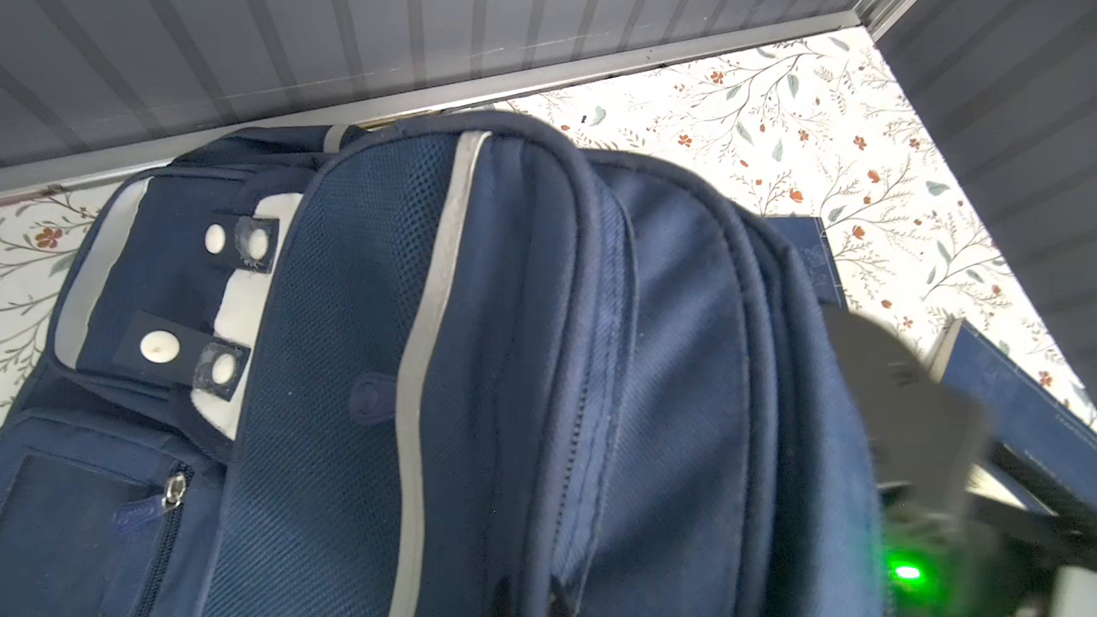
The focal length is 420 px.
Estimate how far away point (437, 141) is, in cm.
11.5
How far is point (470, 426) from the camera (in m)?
0.108
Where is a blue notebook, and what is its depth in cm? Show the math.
Pixel: (804, 233)
Edge pixels: (790, 216), (844, 297)
Apparent size = √((844 − 790)² + (297 − 216)²) = 97 px
Physical size ≈ 8.8 cm
Distance from the camera = focal length × physical size ÷ apparent size = 420 × 8.8 ÷ 97 = 38.1 cm
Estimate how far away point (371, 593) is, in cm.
11.6
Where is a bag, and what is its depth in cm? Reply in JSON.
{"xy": [425, 457], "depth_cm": 11.3}
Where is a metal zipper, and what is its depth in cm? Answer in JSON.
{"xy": [181, 475], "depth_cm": 24.1}
